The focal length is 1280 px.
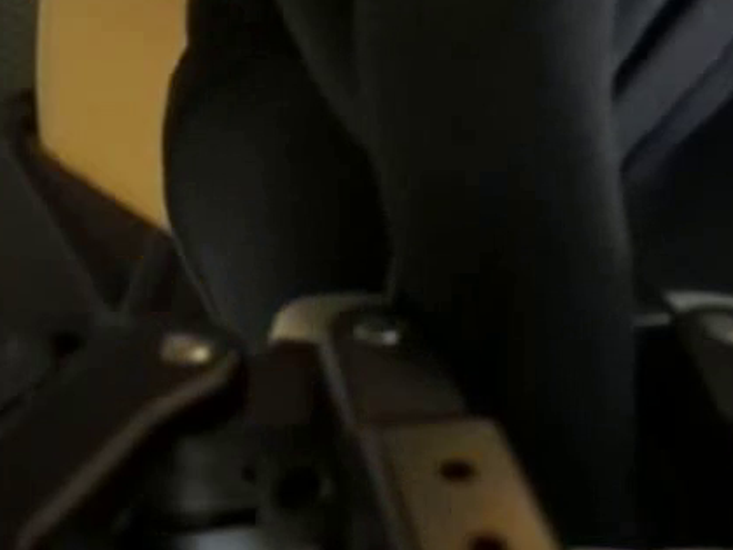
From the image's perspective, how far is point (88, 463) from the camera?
10.6cm

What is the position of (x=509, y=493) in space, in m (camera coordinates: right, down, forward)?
(0.010, 0.016, 0.099)

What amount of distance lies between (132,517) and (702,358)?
5.9cm

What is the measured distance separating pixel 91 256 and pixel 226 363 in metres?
1.74

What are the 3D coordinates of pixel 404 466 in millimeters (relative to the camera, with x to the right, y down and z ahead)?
(3, 15, 101)

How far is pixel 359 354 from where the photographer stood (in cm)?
12.6

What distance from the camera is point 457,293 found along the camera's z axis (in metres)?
0.14

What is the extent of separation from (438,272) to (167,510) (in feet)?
0.14

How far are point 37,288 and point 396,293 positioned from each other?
1.87m

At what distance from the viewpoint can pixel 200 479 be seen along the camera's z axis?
11.8 centimetres

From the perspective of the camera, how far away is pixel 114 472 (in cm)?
10.6

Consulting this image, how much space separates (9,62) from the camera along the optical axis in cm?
182.0

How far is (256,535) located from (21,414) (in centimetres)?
2.6

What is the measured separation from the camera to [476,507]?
0.319 feet

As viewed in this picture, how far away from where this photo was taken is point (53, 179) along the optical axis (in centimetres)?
184.2

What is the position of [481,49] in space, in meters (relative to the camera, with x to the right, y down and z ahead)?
(0.012, -0.024, 0.139)

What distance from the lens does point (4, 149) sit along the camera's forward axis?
1.84 m
